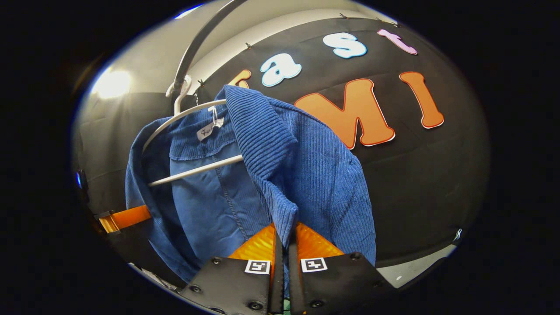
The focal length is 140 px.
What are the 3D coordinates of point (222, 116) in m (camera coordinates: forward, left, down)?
(0.173, 0.080, -0.069)

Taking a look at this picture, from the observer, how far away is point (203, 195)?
0.186 m

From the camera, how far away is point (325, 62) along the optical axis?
51.0cm

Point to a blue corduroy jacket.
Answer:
(306, 174)

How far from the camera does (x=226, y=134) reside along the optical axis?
0.170 metres

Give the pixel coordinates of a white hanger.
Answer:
(179, 115)

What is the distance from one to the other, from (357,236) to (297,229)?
0.073 metres

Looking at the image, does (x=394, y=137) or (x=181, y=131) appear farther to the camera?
(x=394, y=137)

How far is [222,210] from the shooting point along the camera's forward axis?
0.189 m

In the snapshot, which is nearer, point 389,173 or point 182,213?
point 182,213

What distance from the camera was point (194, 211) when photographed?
17.9cm

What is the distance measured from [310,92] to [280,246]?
2.199 feet

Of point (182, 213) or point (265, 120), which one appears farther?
point (182, 213)

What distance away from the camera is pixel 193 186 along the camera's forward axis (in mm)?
182

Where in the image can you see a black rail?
(192, 47)

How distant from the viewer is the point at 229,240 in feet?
0.618

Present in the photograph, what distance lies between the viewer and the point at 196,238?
0.170 m

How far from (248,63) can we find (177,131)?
2.956ft

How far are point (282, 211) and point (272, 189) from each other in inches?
0.91

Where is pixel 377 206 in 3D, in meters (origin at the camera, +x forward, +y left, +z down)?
(0.508, -0.448, 0.240)
